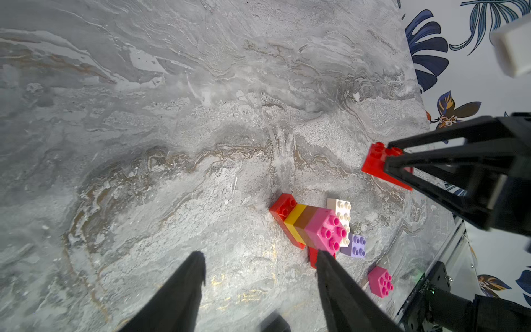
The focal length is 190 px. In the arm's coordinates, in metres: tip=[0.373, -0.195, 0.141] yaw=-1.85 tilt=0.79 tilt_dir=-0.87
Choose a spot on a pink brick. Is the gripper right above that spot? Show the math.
Pink brick: at (380, 284)
Spot straight below the gripper: (205, 223)
Error right in the picture ≈ 0.293 m
Error up in the picture ≈ -0.116 m
Picture right, in the arm's axes = (cos(yaw), sin(yaw)) = (cos(-1.85), sin(-1.85)) = (-0.276, -0.961)
Picture up, in the arm's axes = (-sin(yaw), cos(yaw)) = (0.961, -0.276)
Move = error right × picture right + error up × picture up = 0.293 × (-0.276, -0.961) + (-0.116) × (0.961, -0.276) = (-0.192, -0.250) m
New position = tip + move = (0.373, -0.195) + (-0.192, -0.250) = (0.181, -0.445) m
Distance to move = √((-0.192)² + (-0.250)²) = 0.315 m
Lined up (within 0.02 m)? 0.315 ≥ 0.02, so no
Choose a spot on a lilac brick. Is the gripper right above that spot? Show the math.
Lilac brick: at (354, 249)
Spot straight below the gripper: (205, 223)
Error right in the picture ≈ 0.225 m
Error up in the picture ≈ -0.053 m
Picture right, in the arm's axes = (cos(yaw), sin(yaw)) = (cos(-1.85), sin(-1.85)) = (-0.276, -0.961)
Picture up, in the arm's axes = (-sin(yaw), cos(yaw)) = (0.961, -0.276)
Move = error right × picture right + error up × picture up = 0.225 × (-0.276, -0.961) + (-0.053) × (0.961, -0.276) = (-0.113, -0.202) m
New position = tip + move = (0.373, -0.195) + (-0.113, -0.202) = (0.260, -0.397) m
Distance to move = √((-0.113)² + (-0.202)²) = 0.231 m
Lined up (within 0.02 m)? 0.231 ≥ 0.02, so no
